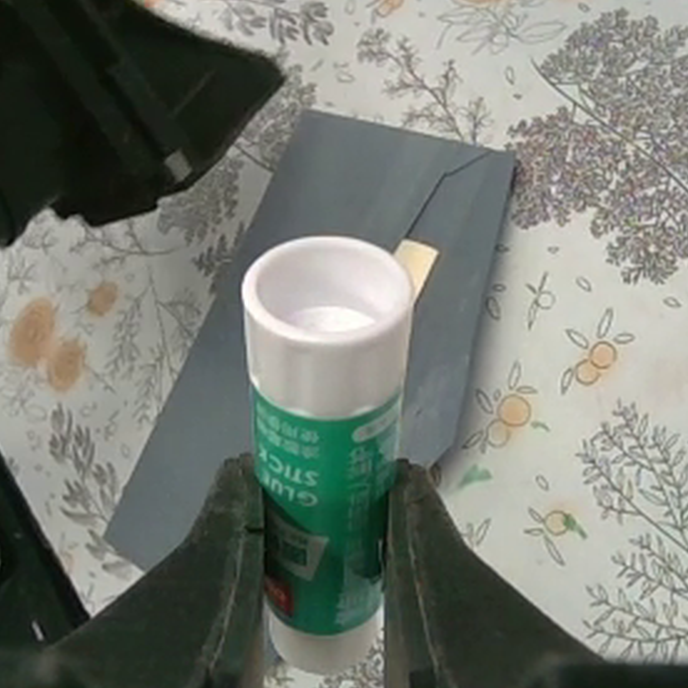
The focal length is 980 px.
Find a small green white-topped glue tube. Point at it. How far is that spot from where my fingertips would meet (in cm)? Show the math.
Where the fingertips would meet: pixel (335, 483), depth ≈ 14.9 cm
Small green white-topped glue tube: pixel (330, 302), depth ≈ 11.8 cm
Ahead = object depth - fingertip depth = 11.8 - 14.9 = -3.1 cm
Right of the fingertips ≈ 0.0 cm
Down from the fingertips ≈ -2.6 cm
Total distance = √(ahead² + right² + down²) = √((-3.1)² + 0.0² + (-2.6)²) = 4.0 cm
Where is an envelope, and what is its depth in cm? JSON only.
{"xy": [385, 185], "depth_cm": 41.2}
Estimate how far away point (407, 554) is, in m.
0.106
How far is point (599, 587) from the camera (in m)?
0.310
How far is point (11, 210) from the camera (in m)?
0.316
